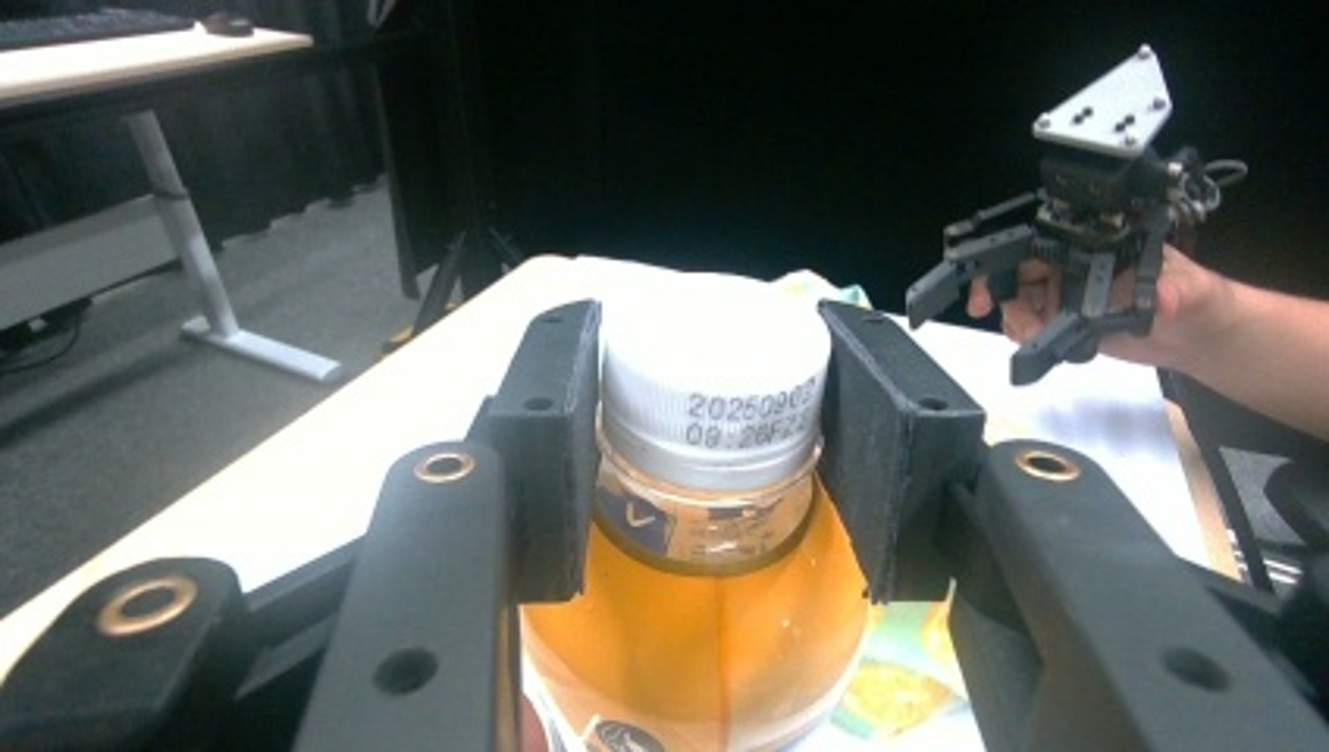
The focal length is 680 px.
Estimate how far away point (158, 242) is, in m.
1.539
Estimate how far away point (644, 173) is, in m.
1.480
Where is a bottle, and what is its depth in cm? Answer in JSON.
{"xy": [694, 656], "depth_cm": 9.8}
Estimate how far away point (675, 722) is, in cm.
9.9
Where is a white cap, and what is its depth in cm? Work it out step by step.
Position in the image: (716, 346)
Endpoints: (603, 383), (822, 383)
Apparent size = 822 - 603 = 219 px
Real size ≈ 3.1 cm
Depth = focal length * real size / apparent size = 680 * 3.1 / 219 = 9.6 cm
